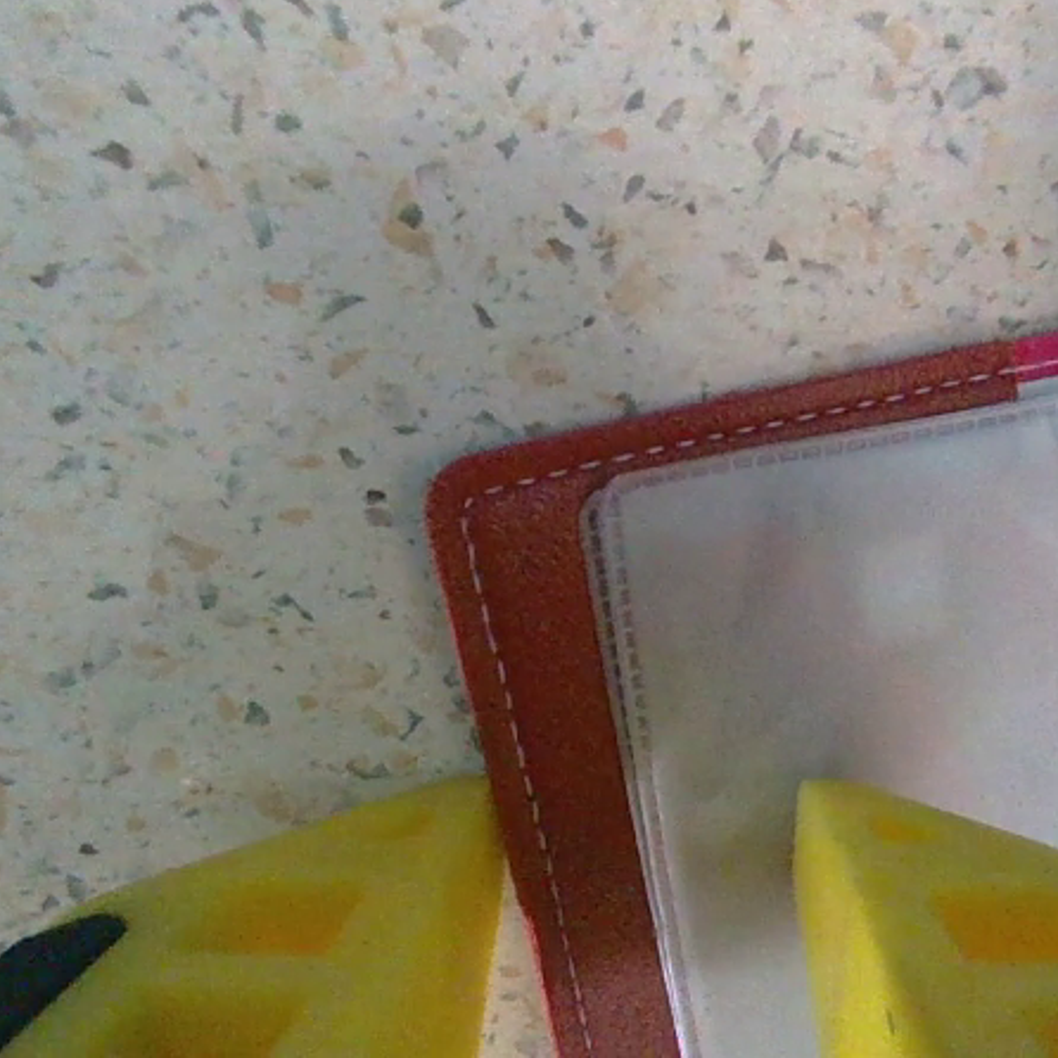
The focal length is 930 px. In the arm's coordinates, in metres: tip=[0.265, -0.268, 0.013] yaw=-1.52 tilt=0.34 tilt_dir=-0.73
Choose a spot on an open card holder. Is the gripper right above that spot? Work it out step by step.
Open card holder: at (542, 632)
Spot straight below the gripper: (646, 822)
Offset right in the image: about -0.010 m
Offset up in the image: about 0.022 m
Image right, in the arm's axes = (cos(yaw), sin(yaw)) = (cos(-1.52), sin(-1.52)) = (0.051, -0.999)
Image up, in the arm's axes = (-sin(yaw), cos(yaw)) = (0.999, 0.051)
Move = offset right * image right + offset up * image up = -0.010 * (0.051, -0.999) + 0.022 * (0.999, 0.051) = (0.021, 0.011) m
Target = tip + move = (0.265, -0.268) + (0.021, 0.011) = (0.286, -0.257) m
Distance to move = sqrt(0.021^2 + 0.011^2) = 0.024 m
Lined up (within 0.02 m)? 0.024 >= 0.02, so no
